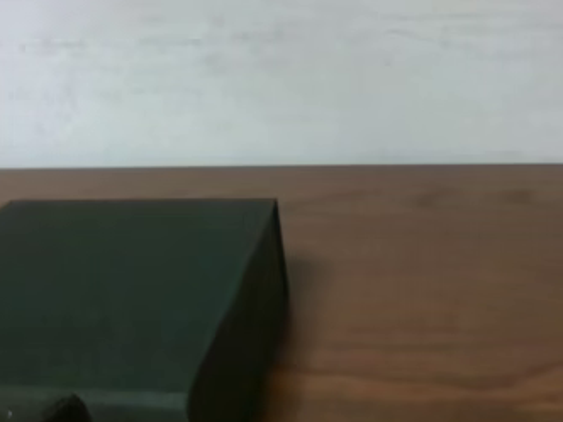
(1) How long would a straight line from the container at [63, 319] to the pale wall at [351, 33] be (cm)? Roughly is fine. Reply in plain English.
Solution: Best guess: 41 cm.
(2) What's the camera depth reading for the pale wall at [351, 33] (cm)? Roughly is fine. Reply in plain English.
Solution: Depth: 57 cm.
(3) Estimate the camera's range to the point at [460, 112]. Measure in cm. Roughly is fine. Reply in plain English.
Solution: About 58 cm.
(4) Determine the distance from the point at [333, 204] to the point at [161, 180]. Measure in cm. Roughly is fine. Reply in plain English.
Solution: It's about 21 cm.
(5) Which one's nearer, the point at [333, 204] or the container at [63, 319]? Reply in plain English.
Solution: The container at [63, 319] is closest.
